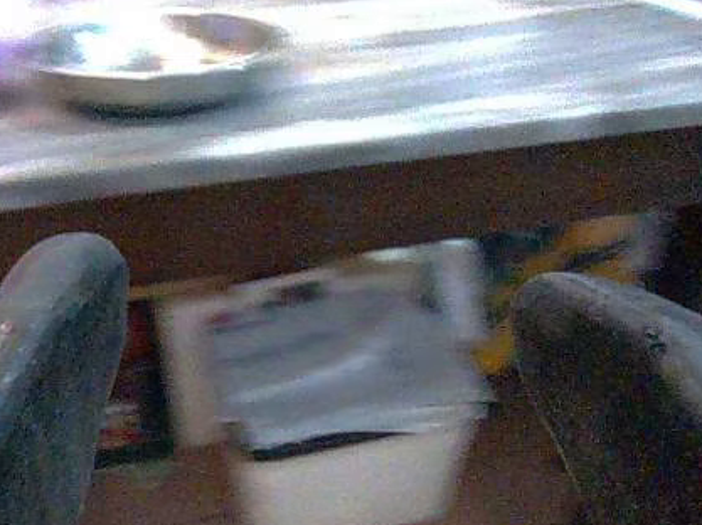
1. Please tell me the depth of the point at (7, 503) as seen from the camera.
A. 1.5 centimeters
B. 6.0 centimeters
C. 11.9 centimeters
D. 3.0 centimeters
B.
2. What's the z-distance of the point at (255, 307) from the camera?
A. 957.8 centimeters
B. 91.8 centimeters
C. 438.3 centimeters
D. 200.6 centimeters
B.
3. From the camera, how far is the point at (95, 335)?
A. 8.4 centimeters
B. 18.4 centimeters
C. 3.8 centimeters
A.
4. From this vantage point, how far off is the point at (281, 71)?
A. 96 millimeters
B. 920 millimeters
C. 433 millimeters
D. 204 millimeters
C.
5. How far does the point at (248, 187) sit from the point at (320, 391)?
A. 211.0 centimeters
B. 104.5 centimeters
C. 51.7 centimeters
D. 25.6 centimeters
C.
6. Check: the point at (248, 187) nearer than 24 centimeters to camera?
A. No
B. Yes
A.
